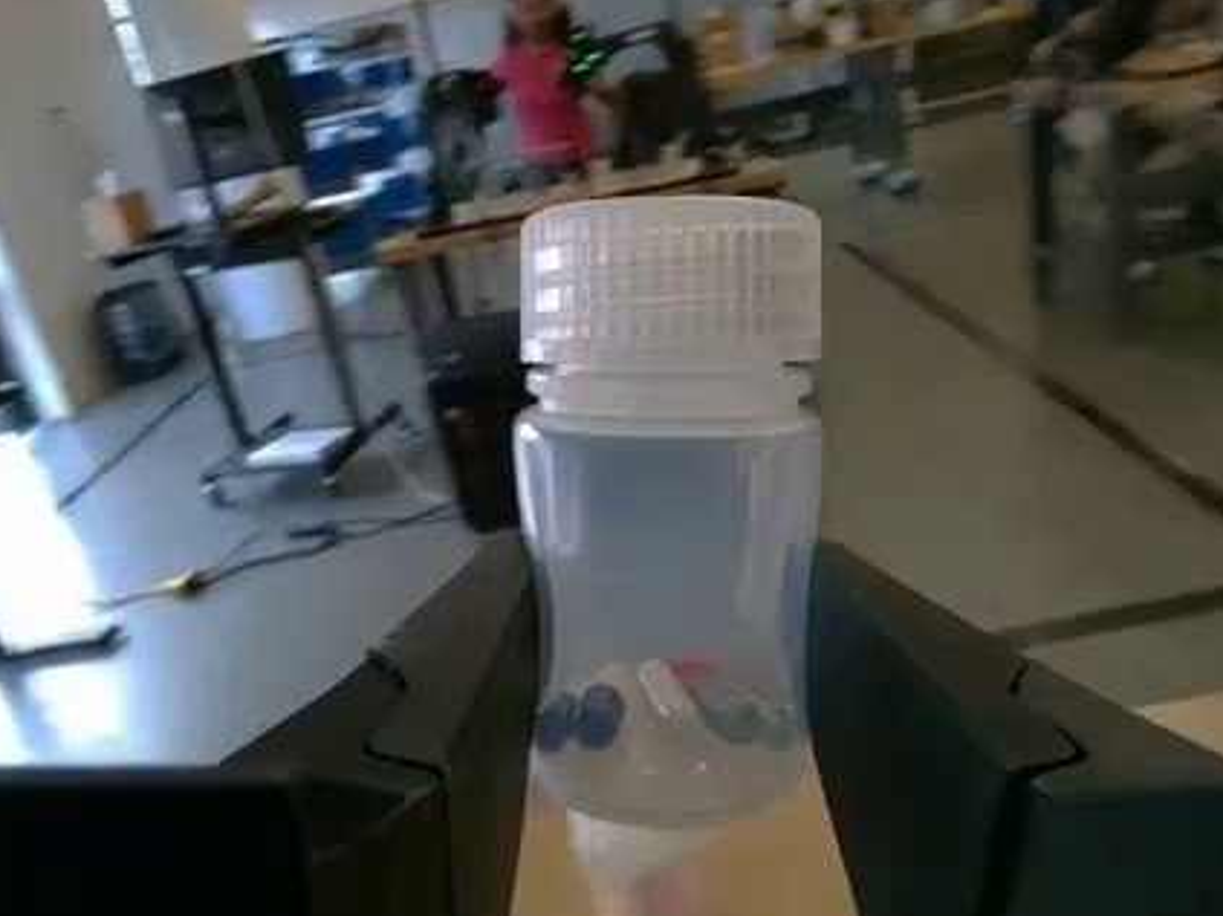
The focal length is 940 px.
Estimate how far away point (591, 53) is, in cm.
335.3
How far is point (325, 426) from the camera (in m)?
3.65
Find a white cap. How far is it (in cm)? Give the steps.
Pixel: (669, 281)
Edges: (521, 284), (819, 284)
Size in pixels = 819 - 521 = 298 px
True size: about 3.1 cm
Distance from the camera = focal length * true size / size in pixels = 940 * 3.1 / 298 = 9.8 cm
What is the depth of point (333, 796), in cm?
4.0
